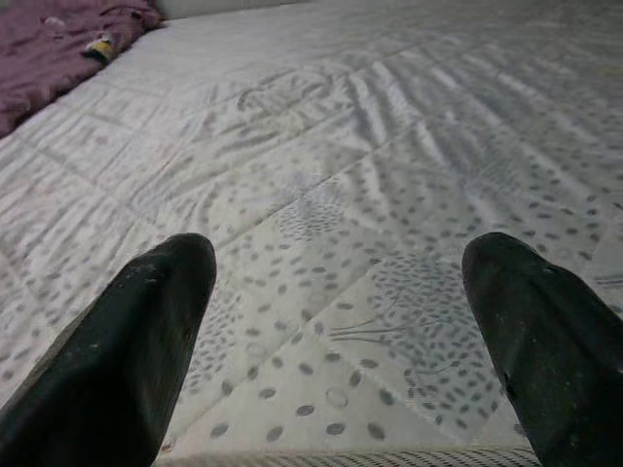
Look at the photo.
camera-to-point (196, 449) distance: 18.5cm.
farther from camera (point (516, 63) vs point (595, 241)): Point (516, 63).
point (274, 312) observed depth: 24.3cm.
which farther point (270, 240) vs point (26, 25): Point (26, 25).
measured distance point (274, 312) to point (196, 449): 8.4cm.
